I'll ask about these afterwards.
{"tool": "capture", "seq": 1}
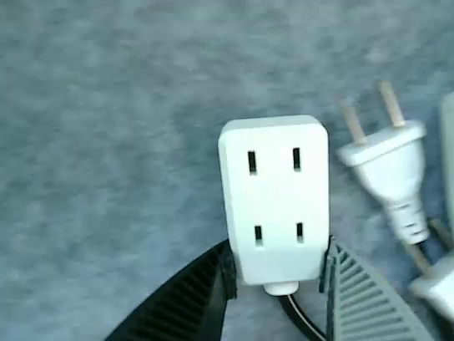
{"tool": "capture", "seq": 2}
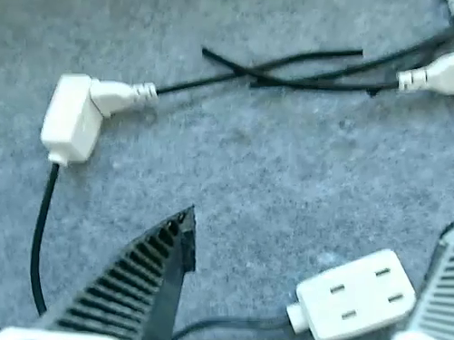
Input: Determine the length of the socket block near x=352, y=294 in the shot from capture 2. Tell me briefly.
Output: close to 56 mm
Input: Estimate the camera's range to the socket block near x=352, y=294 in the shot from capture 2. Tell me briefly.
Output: Approximately 181 mm.
